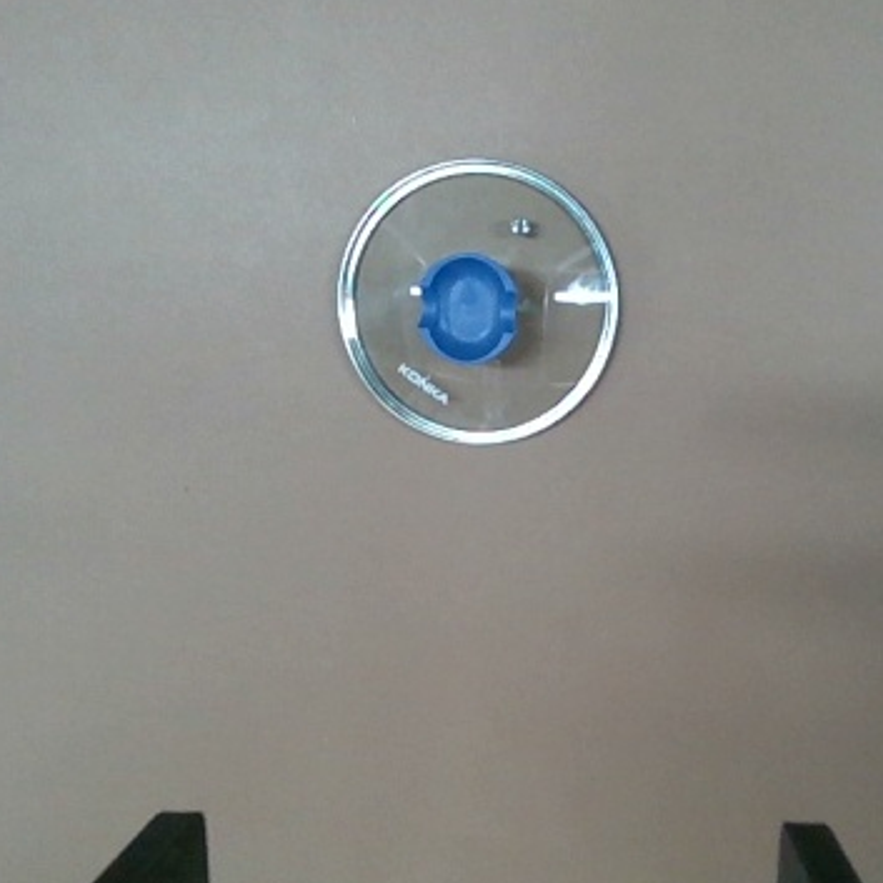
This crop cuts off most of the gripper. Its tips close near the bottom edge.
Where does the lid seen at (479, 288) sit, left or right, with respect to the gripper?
I'd say left.
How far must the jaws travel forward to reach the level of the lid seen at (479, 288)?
Something like 15.4 inches.
